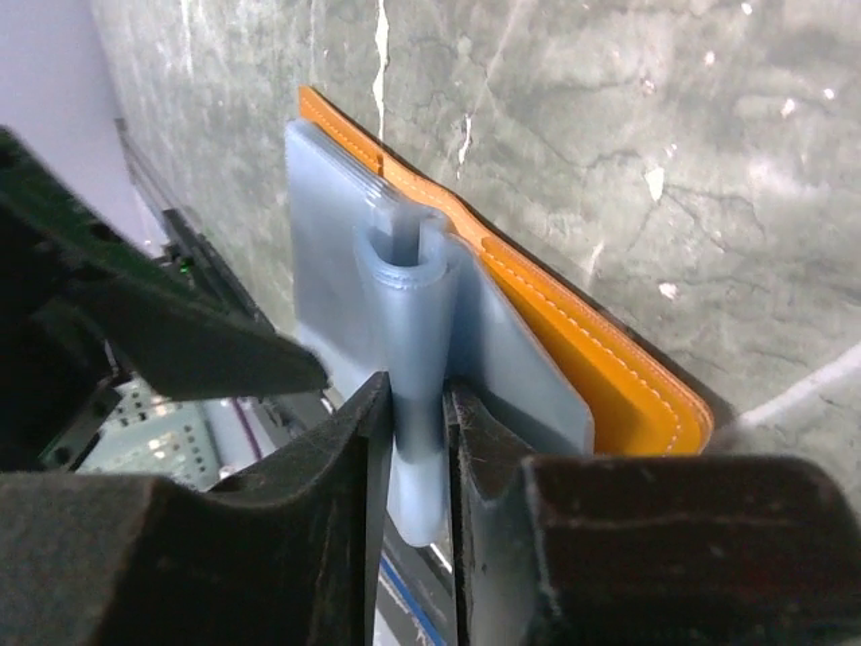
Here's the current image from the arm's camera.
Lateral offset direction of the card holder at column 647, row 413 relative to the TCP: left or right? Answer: right
